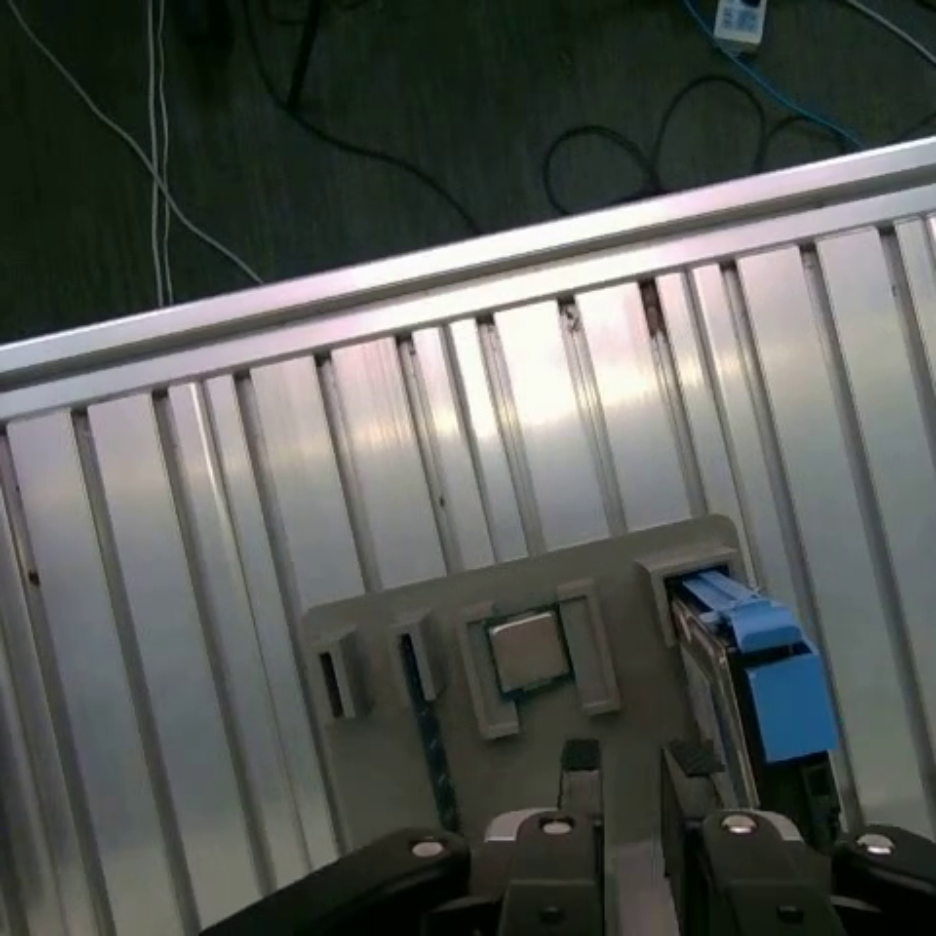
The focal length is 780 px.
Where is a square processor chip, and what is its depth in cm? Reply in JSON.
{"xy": [533, 650], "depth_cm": 35.1}
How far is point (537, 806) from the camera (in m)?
0.356
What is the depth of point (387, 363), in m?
0.371
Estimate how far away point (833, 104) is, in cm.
122.6
